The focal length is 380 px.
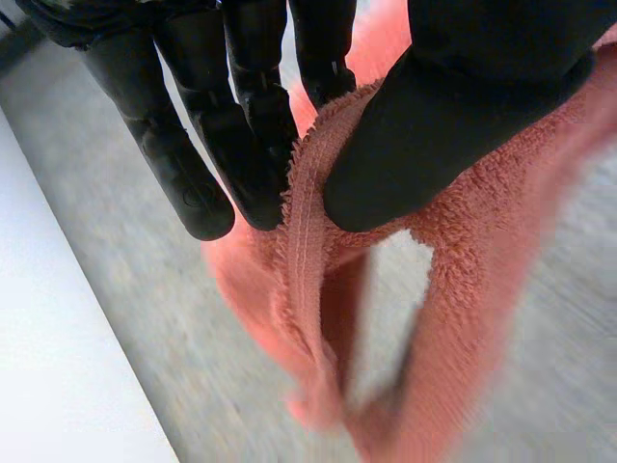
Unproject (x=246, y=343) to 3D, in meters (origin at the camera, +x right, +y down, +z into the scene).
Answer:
(-0.100, 0.173, 0.600)

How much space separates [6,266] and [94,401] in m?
0.254

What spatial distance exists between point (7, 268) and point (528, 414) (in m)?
0.760

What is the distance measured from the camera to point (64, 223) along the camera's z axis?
81.1 cm

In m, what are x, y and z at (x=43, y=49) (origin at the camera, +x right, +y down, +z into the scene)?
(-0.783, -0.546, 1.106)

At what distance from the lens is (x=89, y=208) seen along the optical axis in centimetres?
80.9

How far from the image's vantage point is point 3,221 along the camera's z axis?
654 millimetres

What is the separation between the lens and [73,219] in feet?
2.651

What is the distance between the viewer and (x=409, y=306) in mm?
556

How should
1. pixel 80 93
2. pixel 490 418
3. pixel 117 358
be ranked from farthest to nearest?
pixel 80 93 > pixel 117 358 > pixel 490 418

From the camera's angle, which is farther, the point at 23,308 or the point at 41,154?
the point at 41,154

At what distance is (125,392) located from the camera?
56.9cm

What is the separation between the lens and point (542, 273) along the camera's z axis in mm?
525

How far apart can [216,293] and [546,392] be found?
0.500 metres

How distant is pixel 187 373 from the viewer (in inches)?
23.88

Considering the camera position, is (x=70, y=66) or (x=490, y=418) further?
(x=70, y=66)

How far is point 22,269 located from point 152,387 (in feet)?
0.913

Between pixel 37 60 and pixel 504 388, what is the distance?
4.604 ft

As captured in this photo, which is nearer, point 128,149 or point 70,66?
point 128,149

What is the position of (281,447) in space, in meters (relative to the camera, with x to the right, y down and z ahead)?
(-0.039, 0.299, 0.528)

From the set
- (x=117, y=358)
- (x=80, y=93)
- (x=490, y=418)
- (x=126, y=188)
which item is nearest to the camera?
(x=490, y=418)

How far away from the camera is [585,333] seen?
0.485m

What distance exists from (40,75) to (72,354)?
0.917m
